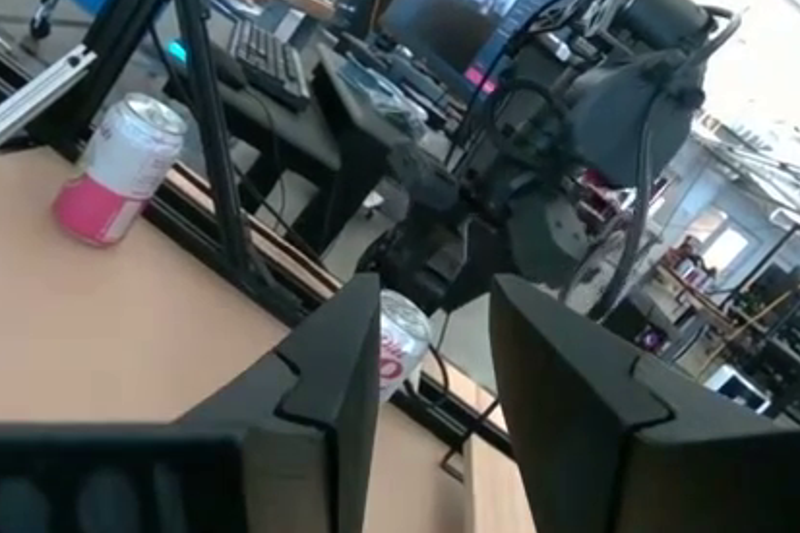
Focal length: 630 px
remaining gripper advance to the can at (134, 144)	37.8 cm.
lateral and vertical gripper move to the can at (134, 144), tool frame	Left 20.2 cm, down 8.0 cm.
